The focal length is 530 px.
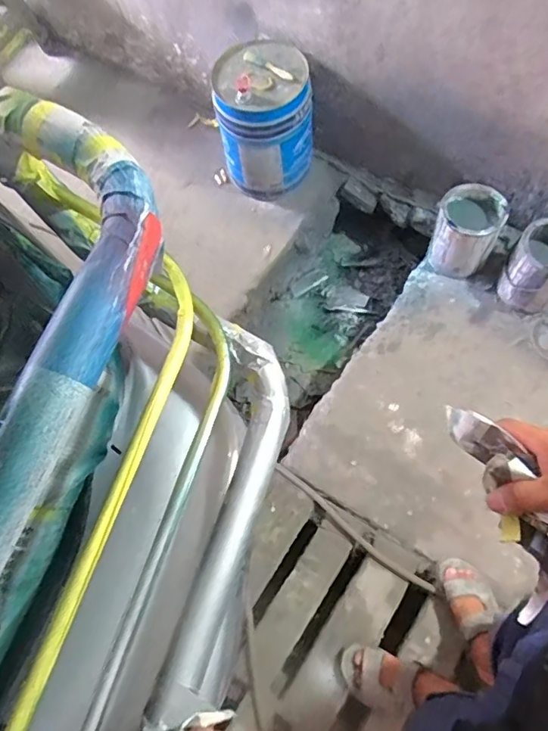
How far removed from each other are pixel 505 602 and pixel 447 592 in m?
0.124

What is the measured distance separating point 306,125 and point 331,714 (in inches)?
60.93

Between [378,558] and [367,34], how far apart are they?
1.325 m

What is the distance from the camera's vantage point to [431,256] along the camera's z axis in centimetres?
161.5

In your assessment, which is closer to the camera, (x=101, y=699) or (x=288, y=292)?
(x=101, y=699)

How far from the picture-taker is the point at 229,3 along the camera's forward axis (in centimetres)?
152.7

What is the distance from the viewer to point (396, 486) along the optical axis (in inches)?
52.11

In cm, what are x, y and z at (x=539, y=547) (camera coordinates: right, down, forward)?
(21.8, 14.9, 43.1)

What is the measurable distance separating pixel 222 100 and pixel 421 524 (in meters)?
1.254

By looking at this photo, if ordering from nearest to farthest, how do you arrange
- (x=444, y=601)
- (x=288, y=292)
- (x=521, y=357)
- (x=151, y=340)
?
1. (x=151, y=340)
2. (x=444, y=601)
3. (x=521, y=357)
4. (x=288, y=292)

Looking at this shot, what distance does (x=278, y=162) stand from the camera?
1593mm

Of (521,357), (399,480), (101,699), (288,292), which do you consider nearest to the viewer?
(101,699)

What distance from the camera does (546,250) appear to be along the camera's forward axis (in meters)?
1.508

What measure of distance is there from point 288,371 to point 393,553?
671mm

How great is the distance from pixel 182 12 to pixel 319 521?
1609mm

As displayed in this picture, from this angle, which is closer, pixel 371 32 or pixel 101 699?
pixel 101 699

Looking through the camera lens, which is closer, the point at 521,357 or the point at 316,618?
the point at 316,618

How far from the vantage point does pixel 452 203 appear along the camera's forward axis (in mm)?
1517

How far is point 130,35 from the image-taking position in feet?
6.322

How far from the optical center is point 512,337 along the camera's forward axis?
4.956 ft

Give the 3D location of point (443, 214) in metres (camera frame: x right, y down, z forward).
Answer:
(0.474, -0.423, 1.474)

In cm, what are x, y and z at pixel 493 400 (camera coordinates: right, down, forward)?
(59.9, 9.6, 143.1)

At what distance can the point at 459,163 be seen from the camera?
5.103 feet
